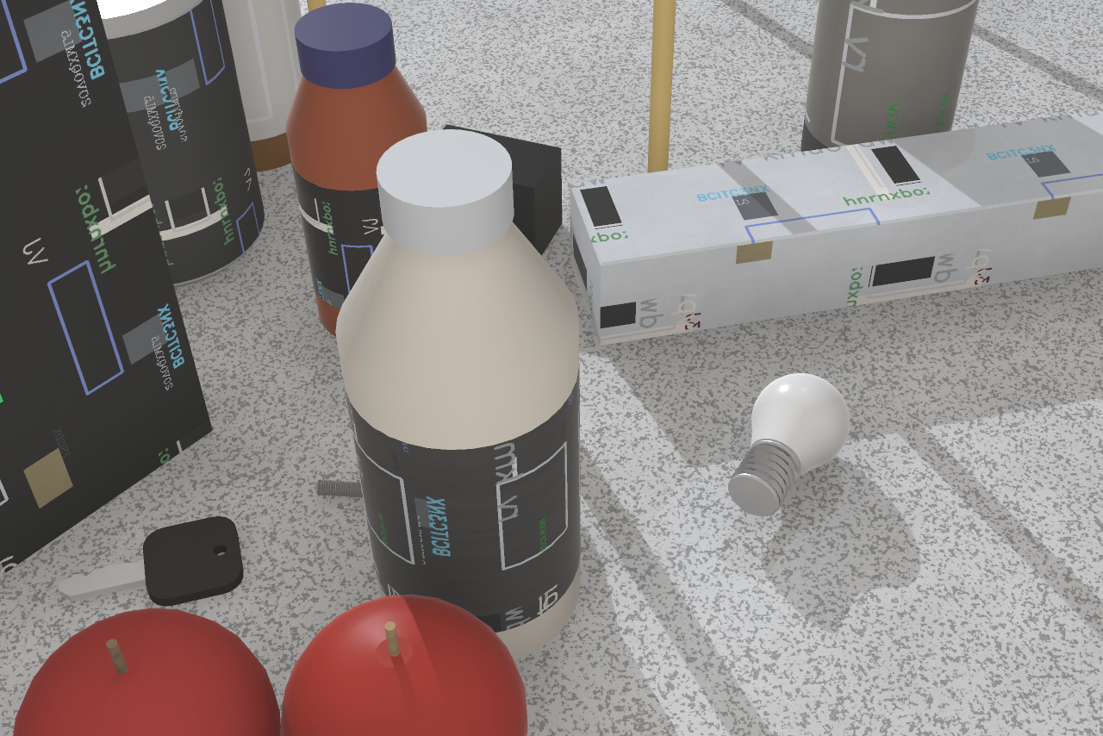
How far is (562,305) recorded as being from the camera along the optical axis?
324 millimetres

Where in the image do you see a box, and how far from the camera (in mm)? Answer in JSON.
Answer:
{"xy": [838, 227], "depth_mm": 463}

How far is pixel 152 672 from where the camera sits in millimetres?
312

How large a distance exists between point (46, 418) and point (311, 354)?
0.106 m

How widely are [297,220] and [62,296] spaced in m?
0.166

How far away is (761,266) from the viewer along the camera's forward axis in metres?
0.466

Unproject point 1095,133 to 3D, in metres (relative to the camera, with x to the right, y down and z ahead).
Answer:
(0.201, -0.087, 0.501)

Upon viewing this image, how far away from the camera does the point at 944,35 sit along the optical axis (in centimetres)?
49.4

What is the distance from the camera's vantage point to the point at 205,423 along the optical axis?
1.456ft

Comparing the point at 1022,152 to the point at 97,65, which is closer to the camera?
the point at 97,65

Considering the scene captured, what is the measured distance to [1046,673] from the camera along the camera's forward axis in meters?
0.375

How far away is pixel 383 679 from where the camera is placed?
1.024ft

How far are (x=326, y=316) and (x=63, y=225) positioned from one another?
127 mm

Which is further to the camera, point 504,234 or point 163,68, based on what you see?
point 163,68

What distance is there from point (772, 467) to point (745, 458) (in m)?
0.011

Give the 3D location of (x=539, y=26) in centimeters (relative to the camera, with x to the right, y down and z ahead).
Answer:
(-0.6, -16.1, 64.1)

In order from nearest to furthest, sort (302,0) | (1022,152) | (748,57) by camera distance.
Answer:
(1022,152) → (748,57) → (302,0)

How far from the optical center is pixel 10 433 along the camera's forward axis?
38.4 centimetres
